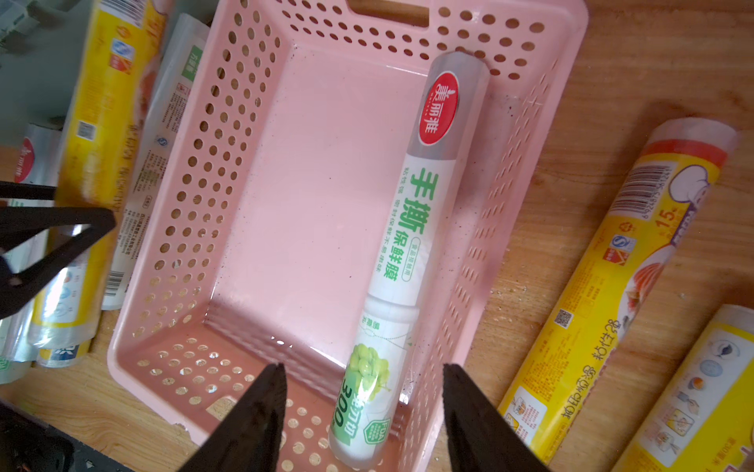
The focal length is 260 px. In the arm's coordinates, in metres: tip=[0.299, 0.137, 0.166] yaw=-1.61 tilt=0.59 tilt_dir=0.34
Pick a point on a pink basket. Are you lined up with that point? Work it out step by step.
Pink basket: at (247, 290)
Going straight down, the gripper lands at: (404, 317)
Gap right in the picture: about -0.173 m
Gap up in the picture: about 0.005 m
Picture right, in the arm's axes = (cos(yaw), sin(yaw)) = (cos(-1.61), sin(-1.61)) = (-0.039, -0.999)
Picture up, in the arm's axes = (-sin(yaw), cos(yaw)) = (0.999, -0.039)
Move = gap right * picture right + gap up * picture up = -0.173 * (-0.039, -0.999) + 0.005 * (0.999, -0.039) = (0.012, 0.173) m
Goal = tip + move = (0.299, 0.137) + (0.012, 0.173) = (0.311, 0.310) m
Distance to move = sqrt(0.012^2 + 0.173^2) = 0.173 m
Lined up (within 0.02 m)? 0.173 >= 0.02, so no
